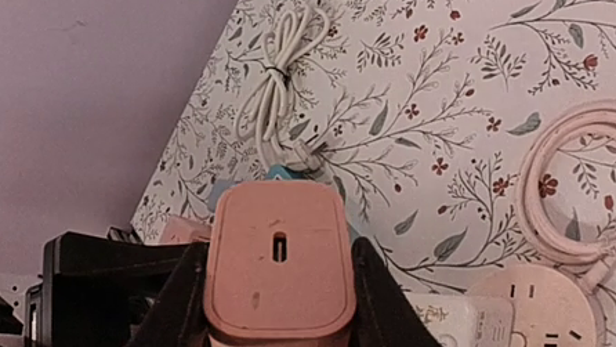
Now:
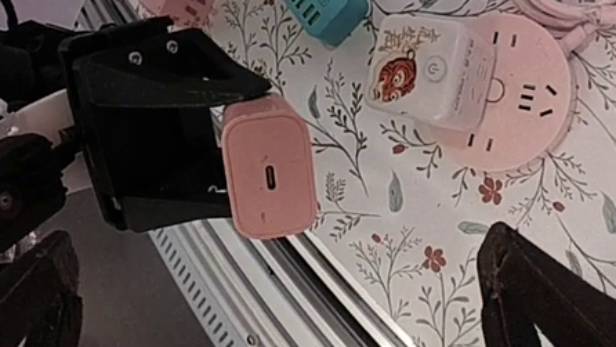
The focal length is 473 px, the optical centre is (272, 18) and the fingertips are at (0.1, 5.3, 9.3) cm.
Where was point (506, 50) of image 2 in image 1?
[524, 302]
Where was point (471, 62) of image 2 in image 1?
[484, 332]
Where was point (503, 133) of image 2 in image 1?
out of view
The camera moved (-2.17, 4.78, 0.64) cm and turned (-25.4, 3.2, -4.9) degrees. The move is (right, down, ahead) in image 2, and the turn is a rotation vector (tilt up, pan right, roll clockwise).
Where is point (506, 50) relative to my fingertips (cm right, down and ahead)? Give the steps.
In image 1: (524, 302)
Lens distortion: too large to triangulate
Estimated depth ≈ 26.8 cm
Right of the camera ≈ 14.5 cm
Down from the camera ≈ 2.0 cm
Offset = (right, down, depth) - fingertips = (14.5, 2.0, 26.8) - (0.1, 5.3, 9.3) = (14.4, -3.3, 17.5) cm
Between the fingers? no
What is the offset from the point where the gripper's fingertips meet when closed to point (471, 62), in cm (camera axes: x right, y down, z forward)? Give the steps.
In image 1: (484, 332)
Lens distortion: too large to triangulate
Estimated depth ≈ 24.0 cm
Right of the camera ≈ 10.8 cm
Down from the camera ≈ 2.4 cm
Offset = (right, down, depth) - fingertips = (10.8, 2.4, 24.0) - (0.1, 5.3, 9.3) = (10.7, -2.9, 14.7) cm
Between the fingers? no
